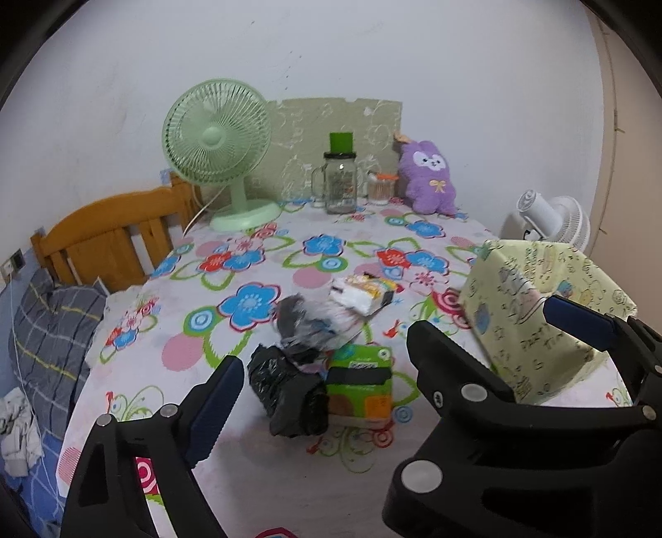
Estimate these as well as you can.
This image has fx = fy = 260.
| farther one between the point at [222, 479] and the point at [451, 118] | point at [451, 118] |
| distance camera to the point at [358, 479] (centimetres) | 14.5 |
| distance from camera to the point at [171, 190] (centimetres) | 54.7 |
| camera range gap the point at [532, 208] over the point at [520, 375] (centimetres) | 38.9 |
| Distance (the point at [250, 212], the point at [222, 479]) (centimetres) | 50.8 |
